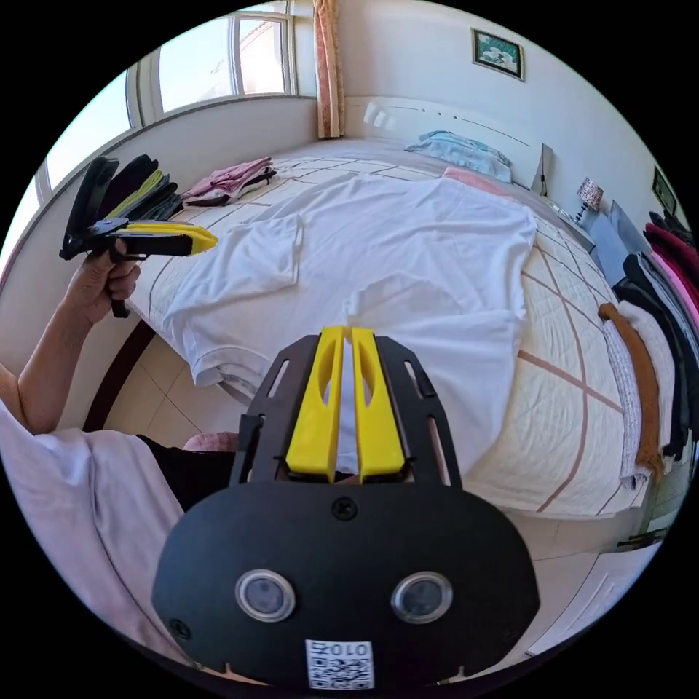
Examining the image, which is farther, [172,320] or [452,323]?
[172,320]

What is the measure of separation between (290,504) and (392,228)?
367 millimetres

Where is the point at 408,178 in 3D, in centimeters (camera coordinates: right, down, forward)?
(19.8, -59.8, 51.3)

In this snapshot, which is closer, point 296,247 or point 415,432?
point 415,432

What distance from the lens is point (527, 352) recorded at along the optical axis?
194 mm

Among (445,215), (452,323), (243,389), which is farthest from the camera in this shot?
(445,215)

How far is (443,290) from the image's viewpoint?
0.227 metres

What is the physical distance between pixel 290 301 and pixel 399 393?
189 mm

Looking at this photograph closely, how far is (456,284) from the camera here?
0.235 m

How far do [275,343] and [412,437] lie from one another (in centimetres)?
18.4

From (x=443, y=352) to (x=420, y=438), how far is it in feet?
0.493

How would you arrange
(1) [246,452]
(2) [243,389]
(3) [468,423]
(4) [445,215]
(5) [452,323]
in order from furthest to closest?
(4) [445,215]
(2) [243,389]
(5) [452,323]
(3) [468,423]
(1) [246,452]

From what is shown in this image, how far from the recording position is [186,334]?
24.9 cm

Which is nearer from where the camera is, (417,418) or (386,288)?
(417,418)

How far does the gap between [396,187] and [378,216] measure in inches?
9.49

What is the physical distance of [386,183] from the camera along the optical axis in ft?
1.495

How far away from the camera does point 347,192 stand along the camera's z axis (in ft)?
1.262

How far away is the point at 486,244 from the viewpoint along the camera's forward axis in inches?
12.09

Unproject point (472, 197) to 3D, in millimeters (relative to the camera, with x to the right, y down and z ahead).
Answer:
(305, -396, 360)

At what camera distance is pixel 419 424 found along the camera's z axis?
0.071 m

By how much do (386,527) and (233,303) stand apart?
274 millimetres

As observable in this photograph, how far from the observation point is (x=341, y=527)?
0.134ft

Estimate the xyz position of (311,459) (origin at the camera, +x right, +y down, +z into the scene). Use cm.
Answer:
(-1.3, 3.3, 6.1)
